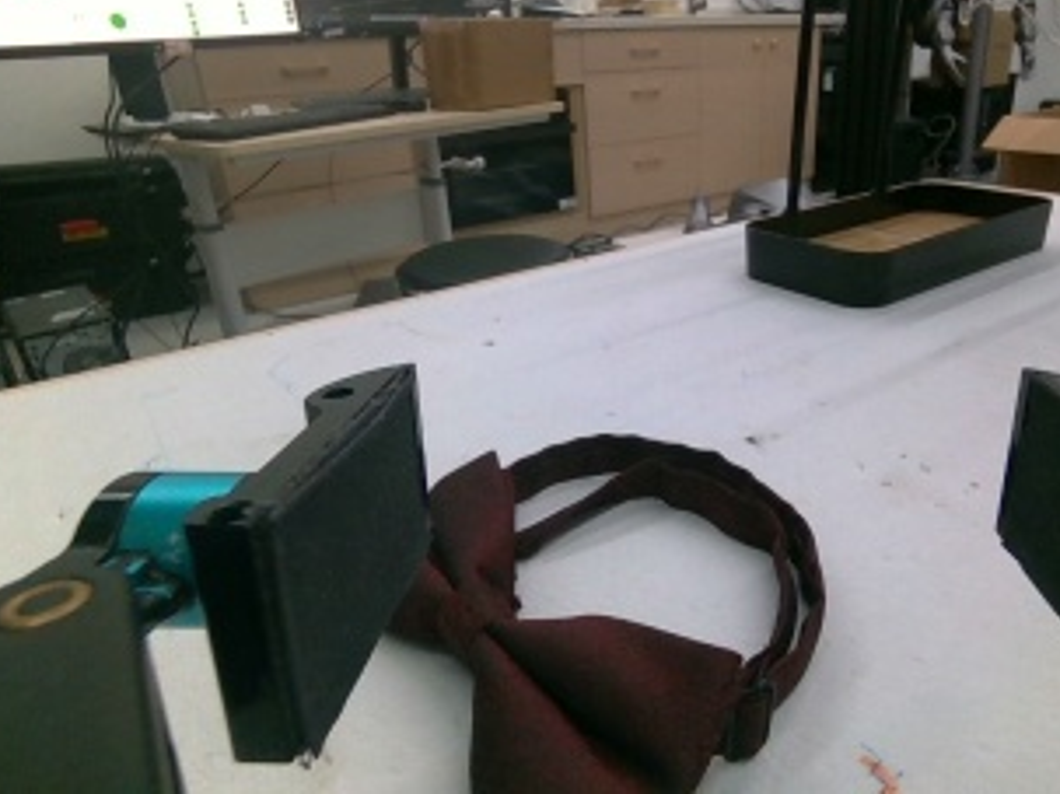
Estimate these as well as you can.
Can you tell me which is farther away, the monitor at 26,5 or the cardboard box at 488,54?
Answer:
The cardboard box
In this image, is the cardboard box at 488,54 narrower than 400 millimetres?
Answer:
Yes
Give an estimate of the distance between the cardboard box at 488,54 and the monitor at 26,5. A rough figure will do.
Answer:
31 inches
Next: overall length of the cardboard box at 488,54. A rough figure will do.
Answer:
11 inches
